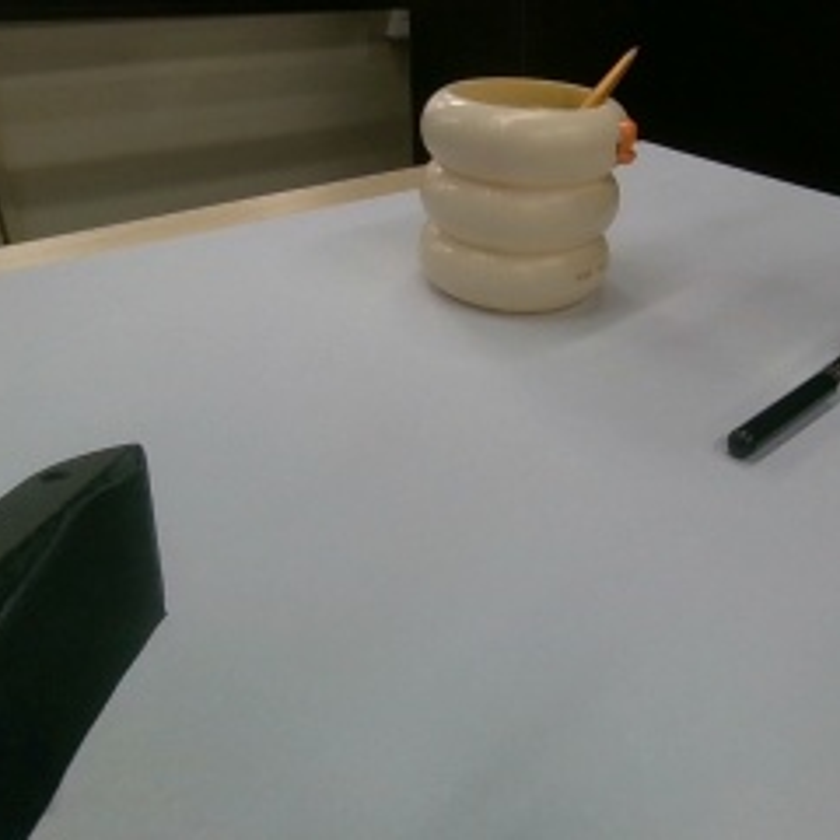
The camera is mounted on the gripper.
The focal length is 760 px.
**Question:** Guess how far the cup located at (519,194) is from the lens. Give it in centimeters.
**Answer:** 35.5

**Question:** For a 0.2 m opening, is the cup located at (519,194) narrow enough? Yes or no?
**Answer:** Yes

